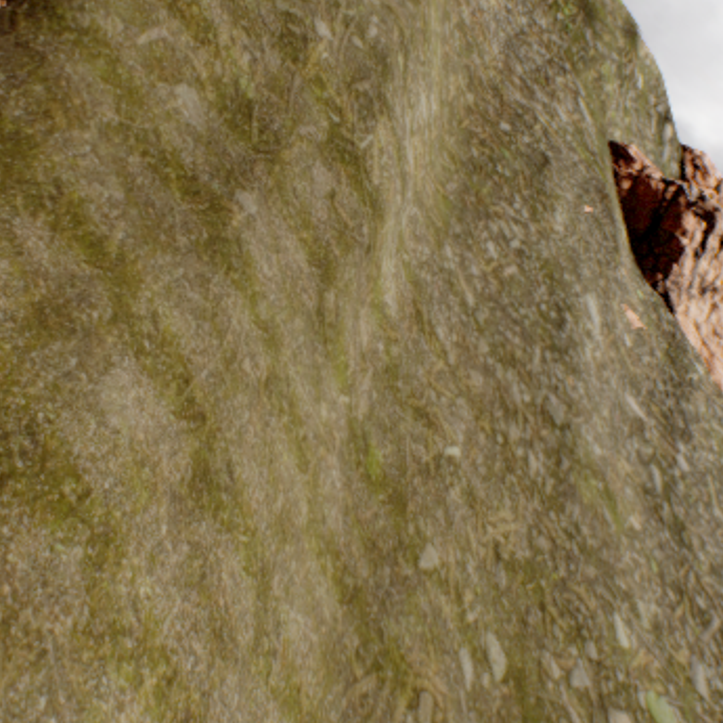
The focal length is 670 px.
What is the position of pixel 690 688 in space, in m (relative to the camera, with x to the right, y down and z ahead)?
(11.29, 11.30, 27.48)

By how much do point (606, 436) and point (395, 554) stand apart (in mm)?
15581

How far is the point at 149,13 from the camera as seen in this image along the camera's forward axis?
14.5 meters

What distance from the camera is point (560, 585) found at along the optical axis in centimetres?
2448

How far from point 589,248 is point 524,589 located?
68.6 feet

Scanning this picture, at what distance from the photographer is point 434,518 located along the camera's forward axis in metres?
20.8

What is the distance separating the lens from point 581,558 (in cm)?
2580

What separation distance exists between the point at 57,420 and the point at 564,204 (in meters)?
33.0

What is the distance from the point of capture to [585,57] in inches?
2023

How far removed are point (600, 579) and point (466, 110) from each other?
22.0m

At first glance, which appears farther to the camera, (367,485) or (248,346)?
(367,485)

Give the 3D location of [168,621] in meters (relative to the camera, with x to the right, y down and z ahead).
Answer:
(-3.16, 4.12, 11.01)

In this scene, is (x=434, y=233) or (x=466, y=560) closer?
(x=466, y=560)

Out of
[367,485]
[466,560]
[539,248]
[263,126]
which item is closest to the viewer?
[263,126]

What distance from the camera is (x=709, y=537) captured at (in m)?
34.1

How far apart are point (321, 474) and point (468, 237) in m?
15.5

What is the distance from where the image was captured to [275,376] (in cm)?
1501

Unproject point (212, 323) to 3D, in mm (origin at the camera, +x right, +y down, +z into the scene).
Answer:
(-3061, -785, 13352)

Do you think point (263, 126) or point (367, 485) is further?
point (367, 485)

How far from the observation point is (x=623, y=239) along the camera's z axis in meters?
44.5

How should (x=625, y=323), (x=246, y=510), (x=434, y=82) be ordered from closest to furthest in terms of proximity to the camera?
(x=246, y=510)
(x=434, y=82)
(x=625, y=323)

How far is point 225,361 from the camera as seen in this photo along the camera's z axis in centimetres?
1344

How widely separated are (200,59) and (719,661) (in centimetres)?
2923
